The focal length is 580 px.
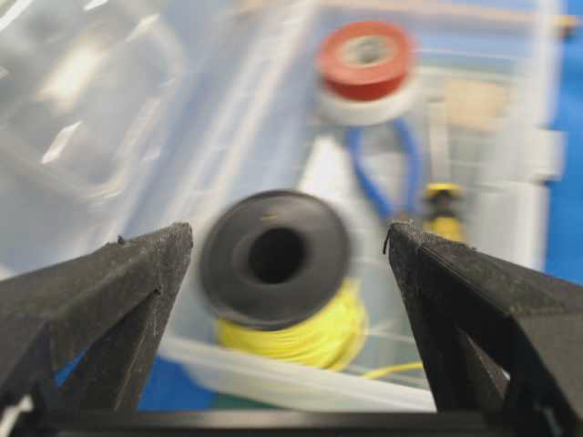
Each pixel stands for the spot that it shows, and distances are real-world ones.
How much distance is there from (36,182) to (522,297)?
12.35 inches

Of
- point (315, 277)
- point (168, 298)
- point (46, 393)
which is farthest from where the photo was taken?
point (315, 277)

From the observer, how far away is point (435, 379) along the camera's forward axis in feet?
0.422

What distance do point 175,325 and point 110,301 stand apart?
180mm

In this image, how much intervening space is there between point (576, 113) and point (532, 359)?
406 millimetres

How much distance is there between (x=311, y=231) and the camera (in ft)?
0.925

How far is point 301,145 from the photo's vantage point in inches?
17.45

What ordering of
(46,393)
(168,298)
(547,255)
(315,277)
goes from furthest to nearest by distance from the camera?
(547,255)
(315,277)
(168,298)
(46,393)

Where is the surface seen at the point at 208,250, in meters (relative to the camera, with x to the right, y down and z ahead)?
(-0.035, 0.018, 0.283)

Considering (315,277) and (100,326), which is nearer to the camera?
(100,326)

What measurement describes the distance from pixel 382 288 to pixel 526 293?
265mm

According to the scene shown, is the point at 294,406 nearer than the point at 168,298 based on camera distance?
No

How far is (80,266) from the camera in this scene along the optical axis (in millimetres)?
119

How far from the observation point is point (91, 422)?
0.087 m

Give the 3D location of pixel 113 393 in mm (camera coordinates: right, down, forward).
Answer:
(-36, 38, 124)

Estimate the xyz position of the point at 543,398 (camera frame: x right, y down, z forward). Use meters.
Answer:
(0.039, 0.028, 0.087)

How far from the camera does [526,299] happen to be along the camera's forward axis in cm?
9.9

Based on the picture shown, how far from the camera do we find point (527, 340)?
88 millimetres

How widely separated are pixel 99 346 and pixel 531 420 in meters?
0.091

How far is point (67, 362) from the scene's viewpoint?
0.314 ft

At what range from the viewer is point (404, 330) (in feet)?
1.126

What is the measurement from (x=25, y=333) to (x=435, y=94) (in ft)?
1.373

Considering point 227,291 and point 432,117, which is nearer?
point 227,291
